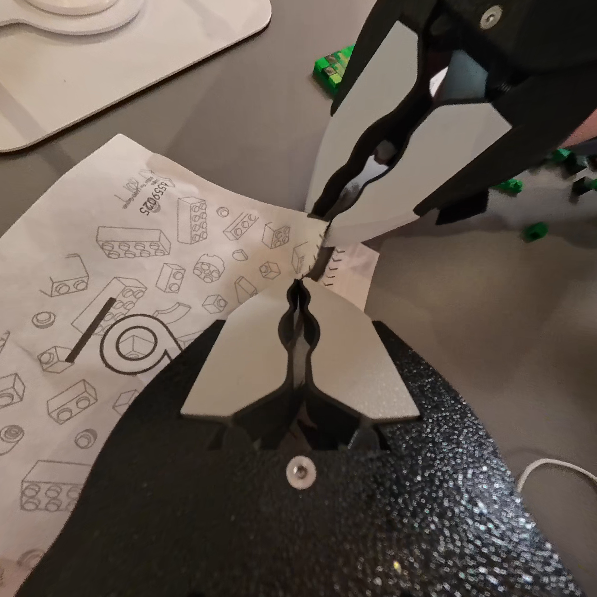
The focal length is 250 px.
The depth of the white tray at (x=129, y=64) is 159mm.
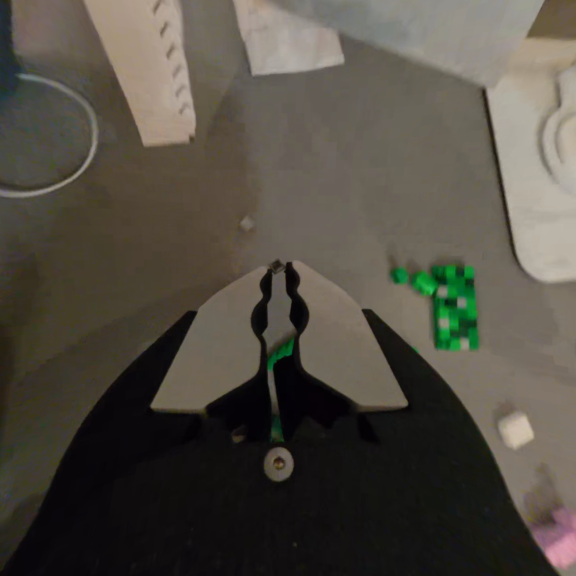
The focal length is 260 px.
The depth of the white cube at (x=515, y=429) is 199mm.
